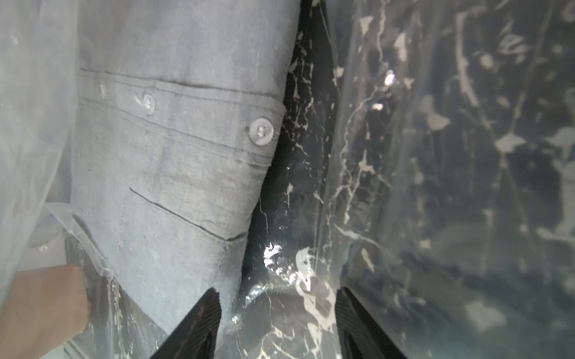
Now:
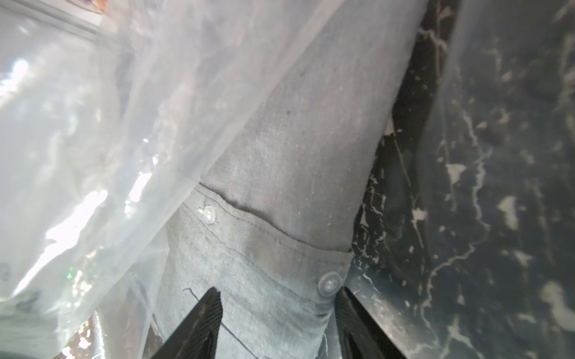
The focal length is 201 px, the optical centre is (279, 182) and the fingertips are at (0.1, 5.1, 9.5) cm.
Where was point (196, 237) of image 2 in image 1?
[135, 136]
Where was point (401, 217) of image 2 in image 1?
[325, 80]
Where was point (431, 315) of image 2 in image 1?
[347, 158]
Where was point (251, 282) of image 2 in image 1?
[190, 156]
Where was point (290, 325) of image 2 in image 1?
[226, 180]
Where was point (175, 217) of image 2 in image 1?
[113, 129]
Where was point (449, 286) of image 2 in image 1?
[360, 127]
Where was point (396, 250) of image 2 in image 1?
[321, 111]
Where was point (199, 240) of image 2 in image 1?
[138, 136]
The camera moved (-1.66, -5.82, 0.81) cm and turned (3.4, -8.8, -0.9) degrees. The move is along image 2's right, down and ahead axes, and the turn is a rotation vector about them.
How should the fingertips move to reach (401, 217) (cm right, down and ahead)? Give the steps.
Match in image 1: (325, 80)
Lens distortion: small
Corrected for the turn = (325, 80) rotated by (-3.4, 8.8, 0.9) degrees = (359, 91)
Disparity in y = 91 - 217 = -126 px
Pixels from centre = 91 - 182 = -91 px
Depth = (focal length * move down - pixels from centre * move ahead) / disparity = (201 * (-5.82) - (-91) * 0.81) / (-126) = (-1169.82 - (-73.71)) / (-126) = -1096.11 / (-126) = 8.7 cm
Right of the camera = (x - centre x) * depth / focal length = (401 - 279) * 8.7 / 201 = 5.3 cm
Down from the camera = (y - centre y) * depth / focal length = (217 - 182) * 8.7 / 201 = 1.5 cm
Offset = (right, down, depth) - fingertips = (5.3, 1.5, 8.7) - (0.1, 5.1, 9.5) = (5.2, -3.6, -0.8) cm
Between the fingers? no
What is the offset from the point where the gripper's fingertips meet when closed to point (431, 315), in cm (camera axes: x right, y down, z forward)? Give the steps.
Match in image 1: (347, 158)
Lens distortion: small
Corrected for the turn = (347, 158) rotated by (-3.4, 8.8, 0.9) degrees = (383, 170)
Disparity in y = 170 - 315 = -145 px
Pixels from centre = 170 - 182 = -12 px
Depth = (focal length * move down - pixels from centre * move ahead) / disparity = (201 * (-5.82) - (-12) * 0.81) / (-145) = (-1169.82 - (-9.72)) / (-145) = -1160.1 / (-145) = 8.0 cm
Right of the camera ~ 6.1 cm
Down from the camera ~ 5.0 cm
Offset = (right, down, depth) - fingertips = (6.1, 5.0, 8.0) - (0.1, 5.1, 9.5) = (6.0, -0.1, -1.5) cm
Between the fingers? no
